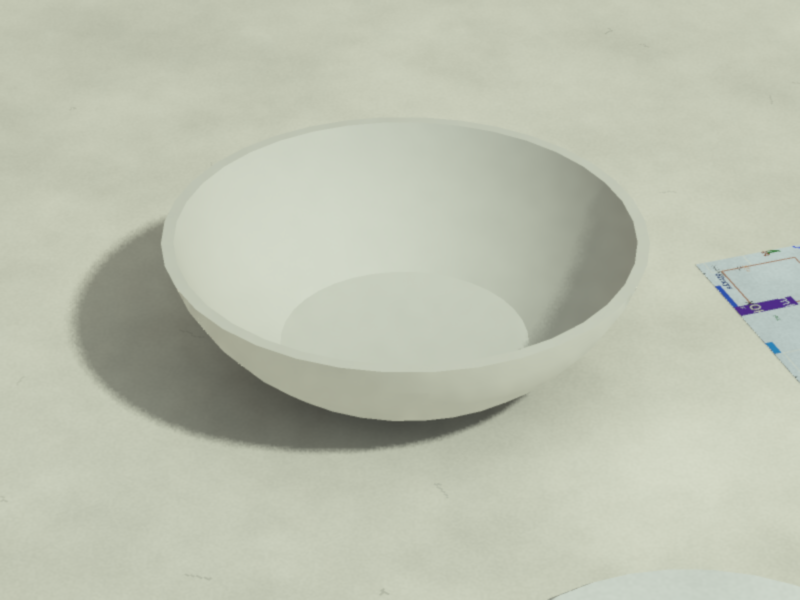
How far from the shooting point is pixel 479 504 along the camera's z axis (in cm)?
46.3

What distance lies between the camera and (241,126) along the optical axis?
0.614m

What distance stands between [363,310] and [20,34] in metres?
0.206

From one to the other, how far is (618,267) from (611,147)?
0.113 meters

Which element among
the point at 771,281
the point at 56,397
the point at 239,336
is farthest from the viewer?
the point at 771,281

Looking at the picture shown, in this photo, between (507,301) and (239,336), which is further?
(507,301)

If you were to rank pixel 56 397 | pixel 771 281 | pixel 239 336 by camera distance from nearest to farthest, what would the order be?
pixel 239 336 → pixel 56 397 → pixel 771 281

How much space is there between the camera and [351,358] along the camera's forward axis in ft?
1.655

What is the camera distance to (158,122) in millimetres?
616

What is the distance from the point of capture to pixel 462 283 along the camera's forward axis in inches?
21.01

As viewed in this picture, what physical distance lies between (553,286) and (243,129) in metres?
0.136

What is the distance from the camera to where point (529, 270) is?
0.528m

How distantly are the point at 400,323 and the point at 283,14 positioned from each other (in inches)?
7.73

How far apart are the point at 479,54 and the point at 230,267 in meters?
0.172

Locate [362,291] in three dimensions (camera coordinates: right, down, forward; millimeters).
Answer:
(-10, -2, 530)

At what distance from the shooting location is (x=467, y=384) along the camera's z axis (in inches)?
17.78

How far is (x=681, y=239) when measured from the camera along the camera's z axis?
0.561 metres

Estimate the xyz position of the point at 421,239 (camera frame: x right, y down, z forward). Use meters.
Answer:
(0.006, -0.016, 0.542)

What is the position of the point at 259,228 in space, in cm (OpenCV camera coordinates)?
(-3.7, -1.9, 52.8)

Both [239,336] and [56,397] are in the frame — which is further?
[56,397]

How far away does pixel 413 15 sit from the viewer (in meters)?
0.680

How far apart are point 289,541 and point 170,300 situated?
0.342 ft

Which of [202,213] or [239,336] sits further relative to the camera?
[202,213]
